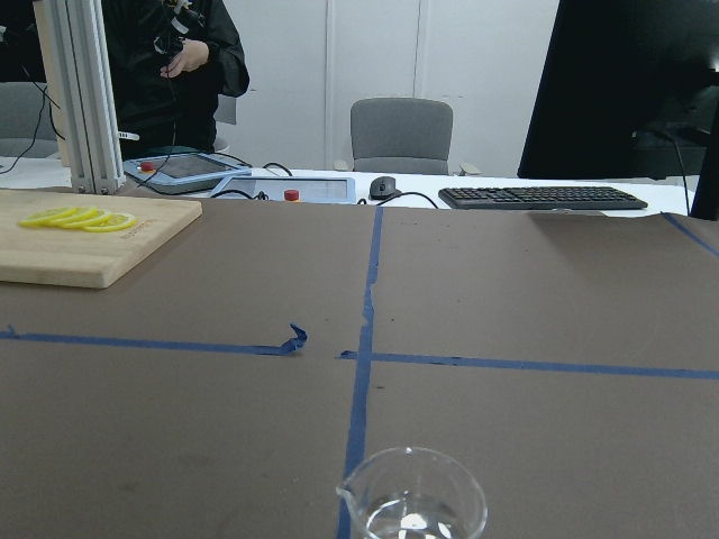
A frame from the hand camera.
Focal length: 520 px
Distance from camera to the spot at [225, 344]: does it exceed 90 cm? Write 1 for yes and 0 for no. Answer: 0
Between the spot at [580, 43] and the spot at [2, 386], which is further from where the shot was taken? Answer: the spot at [580, 43]
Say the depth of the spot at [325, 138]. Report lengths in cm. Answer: about 259.3 cm
